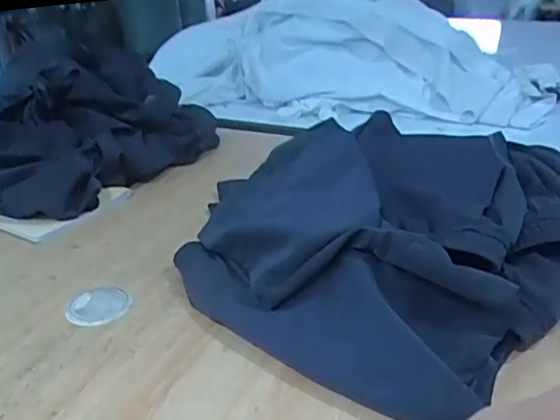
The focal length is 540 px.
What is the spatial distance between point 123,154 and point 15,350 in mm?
381

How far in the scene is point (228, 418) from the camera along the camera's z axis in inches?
17.42

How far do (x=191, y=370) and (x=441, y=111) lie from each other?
0.869 metres

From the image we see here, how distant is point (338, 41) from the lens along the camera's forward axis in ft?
3.888

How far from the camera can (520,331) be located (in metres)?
0.480

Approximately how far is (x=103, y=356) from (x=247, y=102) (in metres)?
0.875

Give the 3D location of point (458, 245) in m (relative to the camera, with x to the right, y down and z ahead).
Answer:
(0.164, 0.033, 0.501)

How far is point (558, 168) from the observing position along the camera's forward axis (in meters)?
0.635

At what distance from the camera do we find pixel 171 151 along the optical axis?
36.15 inches

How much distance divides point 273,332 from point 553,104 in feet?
3.170

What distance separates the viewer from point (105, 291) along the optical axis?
1.938ft

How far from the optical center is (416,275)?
48.7cm

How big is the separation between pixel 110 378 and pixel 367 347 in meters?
0.229

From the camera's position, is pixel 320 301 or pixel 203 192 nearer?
pixel 320 301

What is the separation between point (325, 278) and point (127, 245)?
30.2 cm

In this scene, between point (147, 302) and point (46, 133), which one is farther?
point (46, 133)

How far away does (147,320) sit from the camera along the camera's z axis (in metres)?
0.558

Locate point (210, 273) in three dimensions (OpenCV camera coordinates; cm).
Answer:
(-7.5, 6.9, 58.5)

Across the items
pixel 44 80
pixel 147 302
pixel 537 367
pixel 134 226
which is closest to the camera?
pixel 537 367

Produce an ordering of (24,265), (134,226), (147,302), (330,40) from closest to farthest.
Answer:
(147,302) < (24,265) < (134,226) < (330,40)

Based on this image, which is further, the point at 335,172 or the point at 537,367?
the point at 335,172

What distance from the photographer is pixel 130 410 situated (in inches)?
17.63

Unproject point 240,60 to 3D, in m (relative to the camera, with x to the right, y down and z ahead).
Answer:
(-0.092, -0.350, 1.271)
